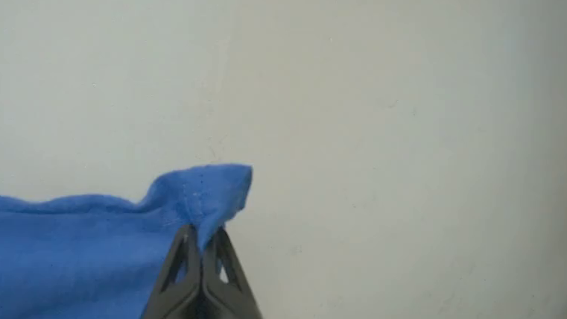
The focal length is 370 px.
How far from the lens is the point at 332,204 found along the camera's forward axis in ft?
1.315

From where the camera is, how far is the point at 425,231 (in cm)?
44.6

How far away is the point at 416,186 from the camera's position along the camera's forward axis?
412 mm

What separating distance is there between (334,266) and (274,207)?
4.40 inches

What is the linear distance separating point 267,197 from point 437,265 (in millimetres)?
235

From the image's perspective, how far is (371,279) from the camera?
0.453 meters

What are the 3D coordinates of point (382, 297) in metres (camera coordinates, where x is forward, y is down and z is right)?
(0.468, 0.169, 0.118)

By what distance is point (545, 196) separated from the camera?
1.528ft

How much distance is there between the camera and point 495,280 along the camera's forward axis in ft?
1.658

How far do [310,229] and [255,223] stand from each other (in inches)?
2.49

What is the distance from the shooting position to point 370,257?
0.443 meters

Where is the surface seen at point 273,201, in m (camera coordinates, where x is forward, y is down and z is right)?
(0.378, 0.043, -0.011)

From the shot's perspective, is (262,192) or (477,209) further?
(477,209)

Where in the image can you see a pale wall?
(399, 86)

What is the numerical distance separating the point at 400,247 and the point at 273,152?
0.200 m

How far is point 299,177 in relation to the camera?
14.79 inches

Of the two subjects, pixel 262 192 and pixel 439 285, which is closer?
pixel 262 192
